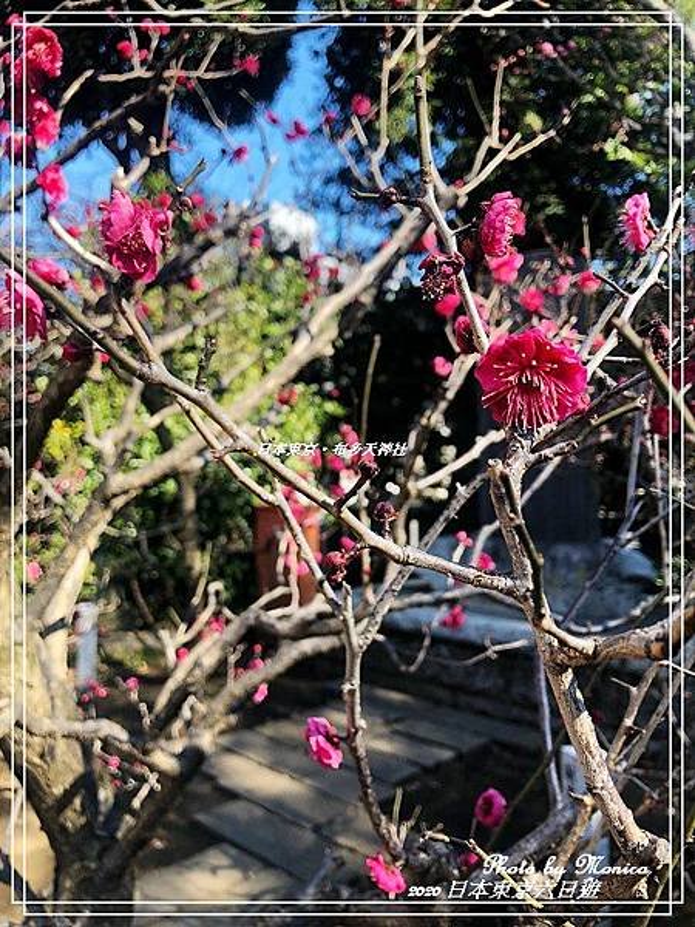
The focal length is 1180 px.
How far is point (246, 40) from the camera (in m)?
0.42
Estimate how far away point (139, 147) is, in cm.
42.3
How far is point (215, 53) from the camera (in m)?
0.42
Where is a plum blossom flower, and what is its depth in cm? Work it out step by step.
Pixel: (532, 380)
Edges: (476, 370), (586, 391)
Span in pixels = sqrt((586 - 476)^2 + (391 - 370)^2) = 112 px
True span ≈ 2.7 cm
Distance from the camera = focal length * true span / span in pixels = 1180 * 2.7 / 112 = 28.4 cm
